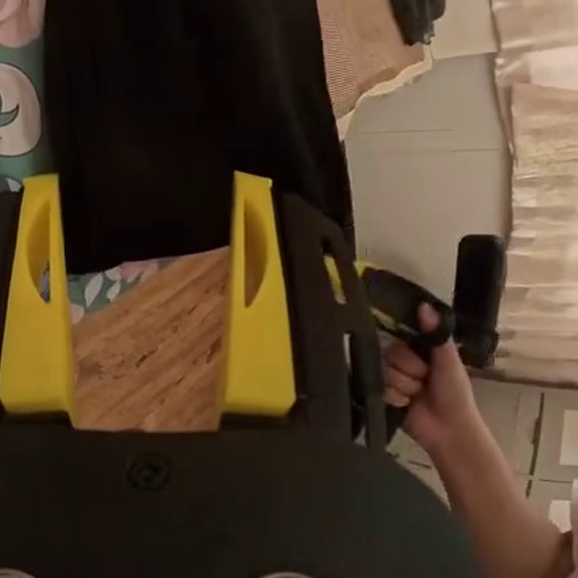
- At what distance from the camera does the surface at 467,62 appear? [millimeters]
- around 1427mm
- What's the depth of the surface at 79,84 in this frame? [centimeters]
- around 17.0cm
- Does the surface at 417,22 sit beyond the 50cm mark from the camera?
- yes
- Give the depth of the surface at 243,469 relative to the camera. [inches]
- around 2.3in
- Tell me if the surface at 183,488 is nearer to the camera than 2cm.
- no
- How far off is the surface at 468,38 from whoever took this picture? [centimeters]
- around 135.4cm
